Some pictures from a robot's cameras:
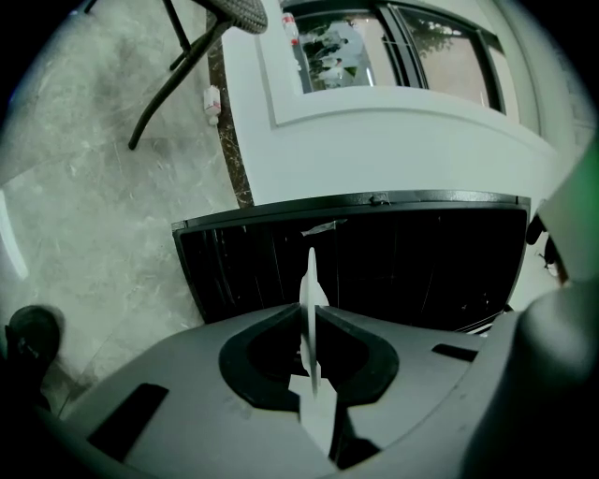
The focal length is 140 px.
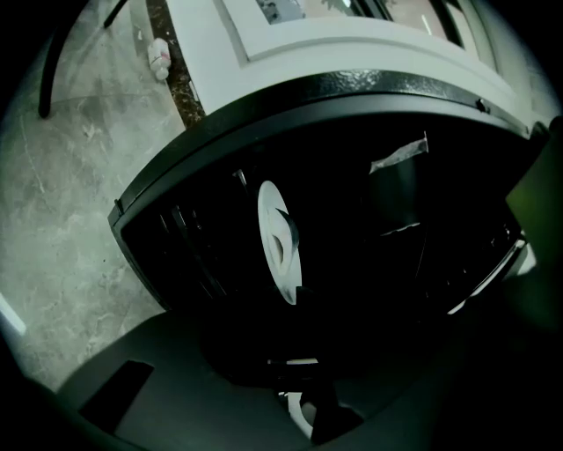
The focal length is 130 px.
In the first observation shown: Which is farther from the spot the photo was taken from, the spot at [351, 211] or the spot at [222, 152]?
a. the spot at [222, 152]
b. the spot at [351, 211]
a
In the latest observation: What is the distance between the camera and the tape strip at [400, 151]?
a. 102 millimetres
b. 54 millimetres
a
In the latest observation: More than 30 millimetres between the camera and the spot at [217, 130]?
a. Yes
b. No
a
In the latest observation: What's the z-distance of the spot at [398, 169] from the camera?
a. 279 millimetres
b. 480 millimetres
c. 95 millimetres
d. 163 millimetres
a
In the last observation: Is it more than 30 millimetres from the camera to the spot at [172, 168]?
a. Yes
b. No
a
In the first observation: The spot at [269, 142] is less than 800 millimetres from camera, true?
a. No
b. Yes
b
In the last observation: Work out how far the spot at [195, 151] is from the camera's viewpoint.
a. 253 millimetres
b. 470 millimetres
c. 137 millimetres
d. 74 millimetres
d
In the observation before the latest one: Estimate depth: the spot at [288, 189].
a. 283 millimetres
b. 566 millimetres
b
